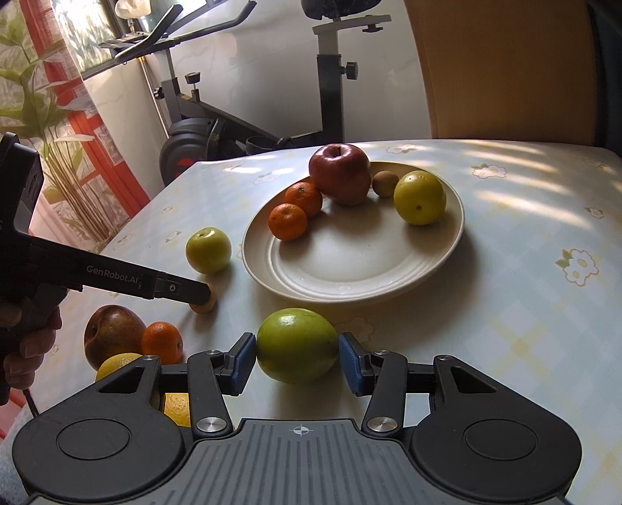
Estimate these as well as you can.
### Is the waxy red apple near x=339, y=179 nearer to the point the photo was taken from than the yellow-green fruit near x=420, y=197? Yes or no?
No

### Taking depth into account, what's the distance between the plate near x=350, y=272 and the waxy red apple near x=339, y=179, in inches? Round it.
About 4 inches apart.

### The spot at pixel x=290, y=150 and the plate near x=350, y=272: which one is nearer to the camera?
The plate near x=350, y=272, it seems.

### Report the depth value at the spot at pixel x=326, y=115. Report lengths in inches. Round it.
The spot at pixel x=326, y=115 sits about 29 inches away.

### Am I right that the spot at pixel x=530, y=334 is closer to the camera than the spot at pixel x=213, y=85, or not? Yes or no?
Yes

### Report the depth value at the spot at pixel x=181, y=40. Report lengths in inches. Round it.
The depth is 29 inches.

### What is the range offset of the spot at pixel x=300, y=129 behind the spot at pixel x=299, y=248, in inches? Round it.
I'd say 33 inches.

